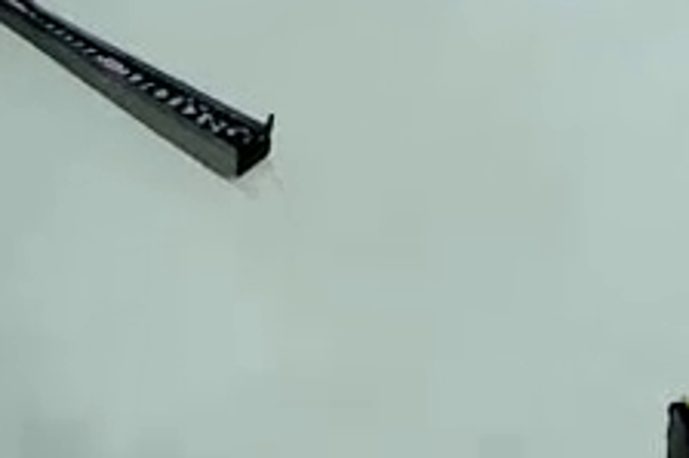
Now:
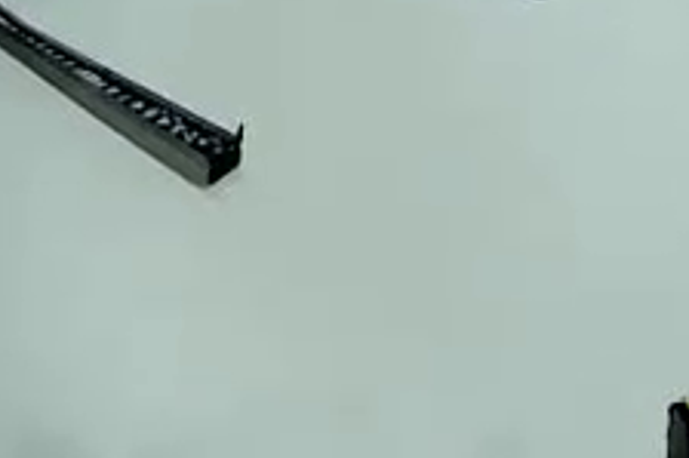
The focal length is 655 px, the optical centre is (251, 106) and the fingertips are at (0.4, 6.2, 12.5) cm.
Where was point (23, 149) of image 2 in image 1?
[42, 138]
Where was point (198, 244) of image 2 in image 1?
[221, 235]
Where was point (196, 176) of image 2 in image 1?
[224, 167]
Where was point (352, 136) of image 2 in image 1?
[381, 125]
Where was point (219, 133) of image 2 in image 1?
[248, 123]
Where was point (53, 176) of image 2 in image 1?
[74, 166]
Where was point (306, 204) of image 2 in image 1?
[332, 195]
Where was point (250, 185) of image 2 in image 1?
[277, 176]
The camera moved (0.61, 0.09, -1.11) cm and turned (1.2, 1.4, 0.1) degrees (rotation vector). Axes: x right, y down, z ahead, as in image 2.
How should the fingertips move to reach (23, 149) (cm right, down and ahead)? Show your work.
In image 1: (42, 138)
Lens distortion: small
Corrected for the turn = (42, 138) rotated by (-1.2, -1.4, -0.1) degrees = (24, 152)
Disparity in y = 152 − 149 = 3 px, too small to triangulate
Estimated depth ≈ 32.7 cm
Right of the camera ≈ -11.9 cm
Down from the camera ≈ 2.2 cm
From the fingertips = (right, down, depth) − fingertips = (-11.9, 2.2, 32.7) − (0.4, 6.2, 12.5) = (-12.3, -4.0, 20.2) cm
Between the fingers? no
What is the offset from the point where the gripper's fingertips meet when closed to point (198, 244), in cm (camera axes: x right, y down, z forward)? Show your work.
In image 1: (221, 235)
Lens distortion: too large to triangulate
Estimated depth ≈ 29.0 cm
Right of the camera = (x − centre x) × depth ÷ focal length = (198 − 251) × 29.0 ÷ 655 = -2.3 cm
Down from the camera = (y − centre y) × depth ÷ focal length = (244 − 106) × 29.0 ÷ 655 = 6.1 cm
From the fingertips = (right, down, depth) − fingertips = (-2.3, 6.1, 29.0) − (0.4, 6.2, 12.5) = (-2.7, -0.1, 16.5) cm
Between the fingers? no
